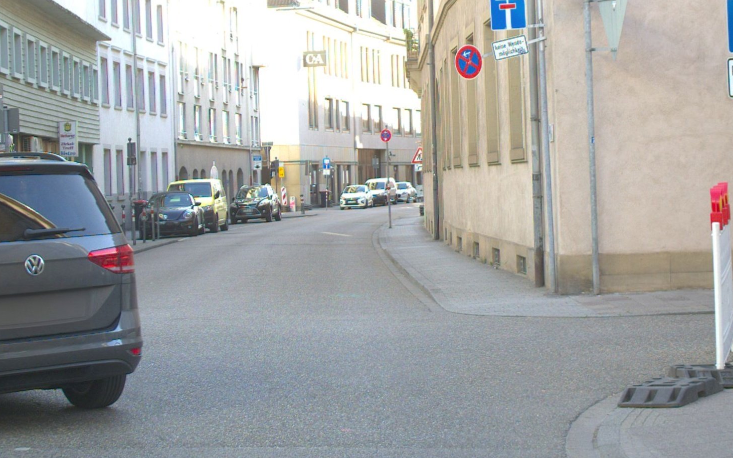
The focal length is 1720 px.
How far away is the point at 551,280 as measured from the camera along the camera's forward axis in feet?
71.8

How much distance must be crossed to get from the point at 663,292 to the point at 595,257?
90 centimetres

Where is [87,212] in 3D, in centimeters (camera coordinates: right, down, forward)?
(-161, -10, 989)

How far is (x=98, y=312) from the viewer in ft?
32.0

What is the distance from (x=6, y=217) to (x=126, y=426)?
1.48 metres

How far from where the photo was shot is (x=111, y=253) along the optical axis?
9.88 meters

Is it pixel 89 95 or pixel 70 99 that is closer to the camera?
pixel 70 99

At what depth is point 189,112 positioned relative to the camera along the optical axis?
71118 millimetres

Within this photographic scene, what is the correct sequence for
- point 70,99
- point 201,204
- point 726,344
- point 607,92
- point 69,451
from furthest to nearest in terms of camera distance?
point 201,204 → point 70,99 → point 607,92 → point 726,344 → point 69,451

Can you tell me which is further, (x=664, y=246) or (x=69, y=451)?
(x=664, y=246)

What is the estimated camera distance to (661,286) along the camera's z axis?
2044 cm

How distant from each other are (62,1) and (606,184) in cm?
2628

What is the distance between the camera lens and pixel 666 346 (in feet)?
47.0

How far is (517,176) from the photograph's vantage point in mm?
25975

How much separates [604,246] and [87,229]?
37.5ft

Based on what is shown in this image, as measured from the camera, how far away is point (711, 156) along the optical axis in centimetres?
2046

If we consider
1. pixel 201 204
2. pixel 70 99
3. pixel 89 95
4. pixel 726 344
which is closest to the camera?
pixel 726 344

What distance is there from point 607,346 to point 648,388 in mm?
2248

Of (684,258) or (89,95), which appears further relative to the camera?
(89,95)

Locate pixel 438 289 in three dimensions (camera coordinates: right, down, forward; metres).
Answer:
(0.97, 0.81, 23.11)

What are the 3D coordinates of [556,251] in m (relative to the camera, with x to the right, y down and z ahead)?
(2.37, 0.28, 21.60)

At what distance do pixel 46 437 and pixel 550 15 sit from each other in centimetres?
1313

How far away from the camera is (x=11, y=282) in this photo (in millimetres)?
9522
